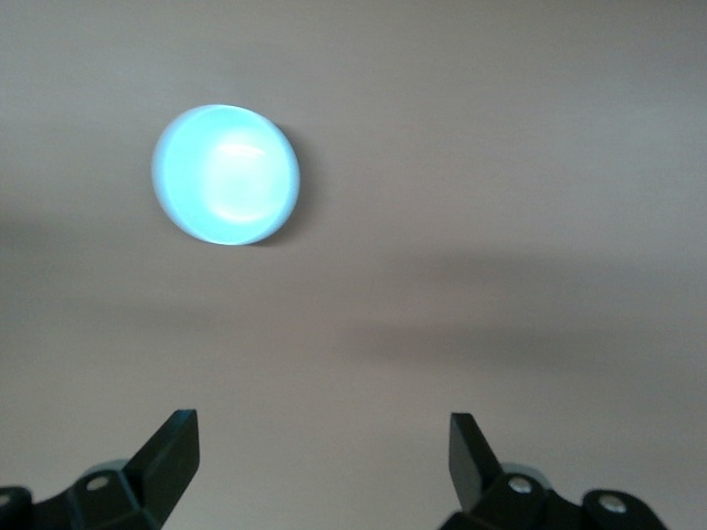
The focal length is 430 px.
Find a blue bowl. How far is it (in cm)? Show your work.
Location: (224, 165)
Edge pixels: (225, 105), (225, 244)
Size in the image = 244 - 105 = 139 px
Actual size ≈ 12.2 cm
Depth = focal length * actual size / size in the image = 430 * 12.2 / 139 = 37.7 cm
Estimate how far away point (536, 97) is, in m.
0.393
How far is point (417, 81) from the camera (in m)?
0.392
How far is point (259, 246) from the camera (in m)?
0.430
